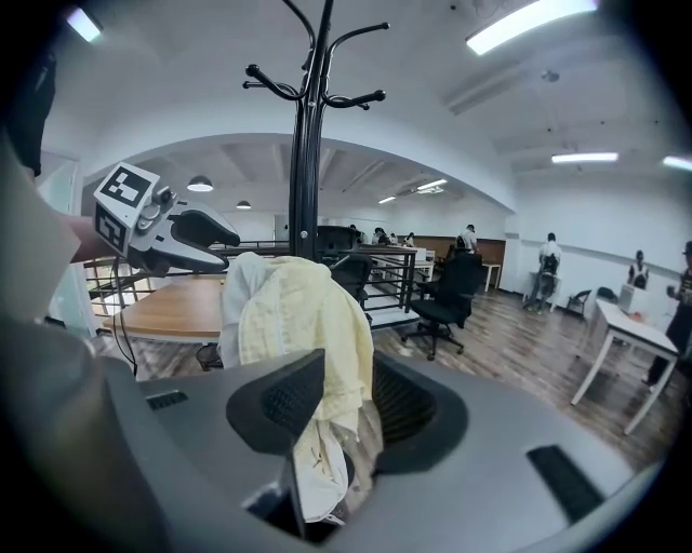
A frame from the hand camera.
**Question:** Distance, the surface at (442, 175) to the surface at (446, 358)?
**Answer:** roughly 2.42m

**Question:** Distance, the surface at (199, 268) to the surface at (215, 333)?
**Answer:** roughly 0.53m

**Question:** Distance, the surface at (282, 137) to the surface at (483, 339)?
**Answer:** roughly 3.24m

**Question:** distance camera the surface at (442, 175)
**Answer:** roughly 1.99m

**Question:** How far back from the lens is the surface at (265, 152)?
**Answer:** roughly 3.60m

